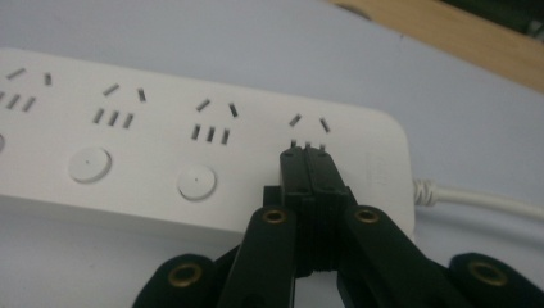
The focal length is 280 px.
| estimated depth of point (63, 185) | 10.3 centimeters |
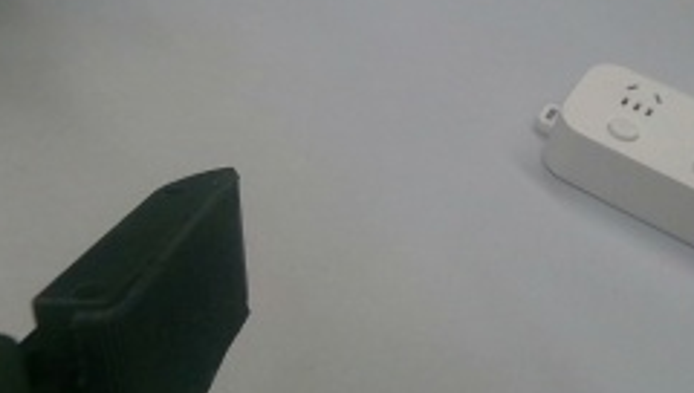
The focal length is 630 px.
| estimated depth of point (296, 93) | 32.8 centimeters |
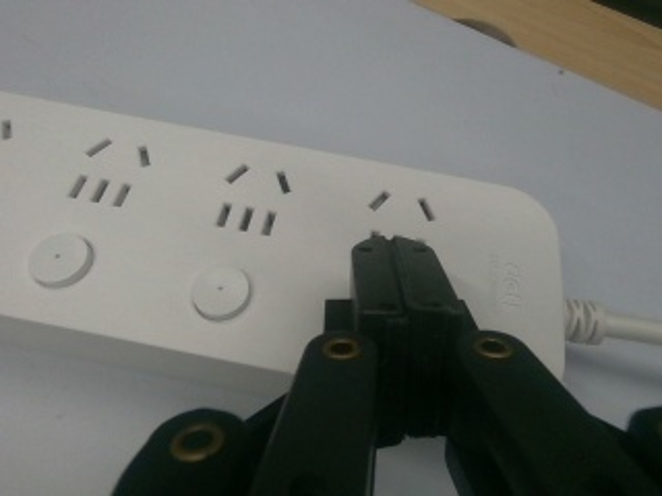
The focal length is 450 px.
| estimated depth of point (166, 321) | 10.9 centimeters |
